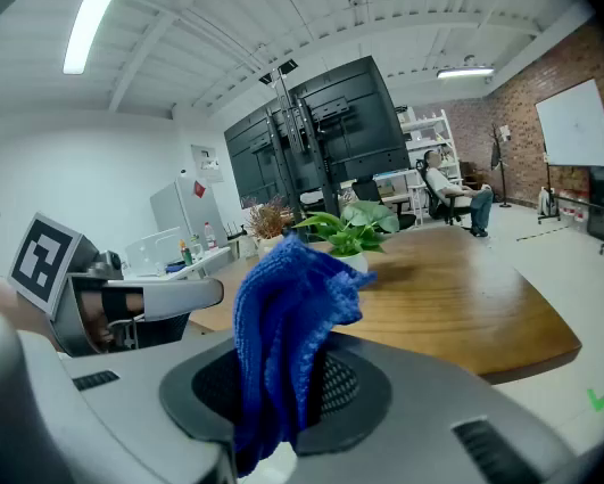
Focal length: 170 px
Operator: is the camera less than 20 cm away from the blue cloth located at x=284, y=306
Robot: yes
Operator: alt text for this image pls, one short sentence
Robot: A gripper holds a cloth near a wooden table in an office.
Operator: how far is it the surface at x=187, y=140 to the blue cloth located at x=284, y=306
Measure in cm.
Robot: Straight line: 294.5 cm.
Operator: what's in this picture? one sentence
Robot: A wide-angle view from a gripper holding a blue cloth, with potted plants on a wooden table, the back of a large screen on a stand, and a person sitting in a chair in the background.
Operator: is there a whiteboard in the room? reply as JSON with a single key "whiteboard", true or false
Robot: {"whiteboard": true}
